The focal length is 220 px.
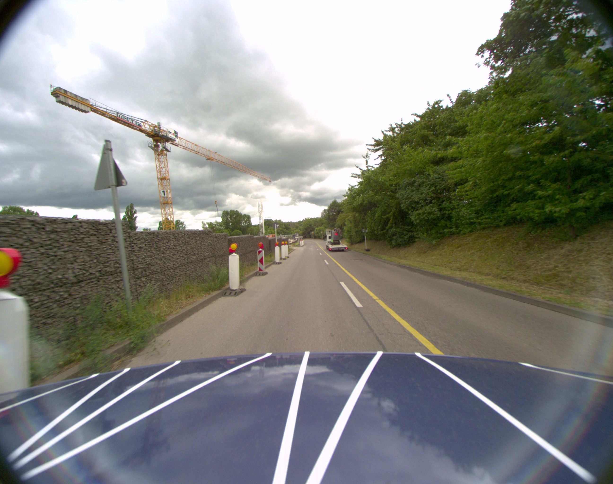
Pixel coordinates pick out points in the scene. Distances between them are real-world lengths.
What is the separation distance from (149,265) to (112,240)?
107cm

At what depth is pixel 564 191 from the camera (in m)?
5.86

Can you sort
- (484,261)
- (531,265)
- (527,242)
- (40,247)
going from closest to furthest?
1. (40,247)
2. (531,265)
3. (527,242)
4. (484,261)

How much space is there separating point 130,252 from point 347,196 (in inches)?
635

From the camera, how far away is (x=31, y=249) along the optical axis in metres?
2.95

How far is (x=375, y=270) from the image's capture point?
11.4 metres

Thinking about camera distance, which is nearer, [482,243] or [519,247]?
[519,247]

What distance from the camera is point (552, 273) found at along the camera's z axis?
240 inches

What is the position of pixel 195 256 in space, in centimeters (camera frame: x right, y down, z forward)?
(-366, 39, 705)

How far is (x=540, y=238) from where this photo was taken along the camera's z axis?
24.4 feet

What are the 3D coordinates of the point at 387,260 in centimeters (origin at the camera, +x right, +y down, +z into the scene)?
(528, 107, 1420)

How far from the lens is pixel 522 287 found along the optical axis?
248 inches

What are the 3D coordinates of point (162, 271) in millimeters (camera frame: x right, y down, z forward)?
(-3699, 680, 5479)

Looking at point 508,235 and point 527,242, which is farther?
point 508,235

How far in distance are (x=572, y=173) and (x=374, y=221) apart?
11.8 m

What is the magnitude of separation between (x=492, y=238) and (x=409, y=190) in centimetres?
690

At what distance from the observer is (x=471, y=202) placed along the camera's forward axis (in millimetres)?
10856

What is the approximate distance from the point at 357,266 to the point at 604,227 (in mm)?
9062

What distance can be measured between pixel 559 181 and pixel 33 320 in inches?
501

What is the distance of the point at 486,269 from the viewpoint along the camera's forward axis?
803 centimetres

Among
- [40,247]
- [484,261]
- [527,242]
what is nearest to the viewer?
[40,247]

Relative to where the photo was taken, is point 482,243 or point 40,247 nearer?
point 40,247

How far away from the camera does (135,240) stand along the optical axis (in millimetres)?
4717
